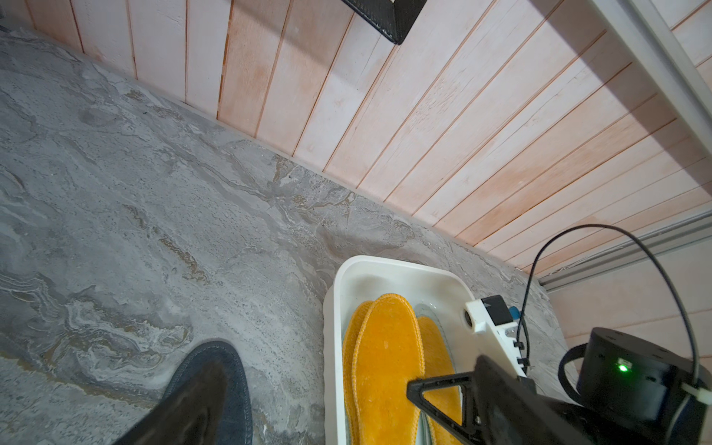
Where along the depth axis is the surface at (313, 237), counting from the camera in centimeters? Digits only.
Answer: 38.0
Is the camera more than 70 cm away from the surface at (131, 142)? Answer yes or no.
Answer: no
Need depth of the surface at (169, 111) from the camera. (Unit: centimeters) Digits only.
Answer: 36.5
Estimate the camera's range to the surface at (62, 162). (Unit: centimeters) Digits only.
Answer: 27.0
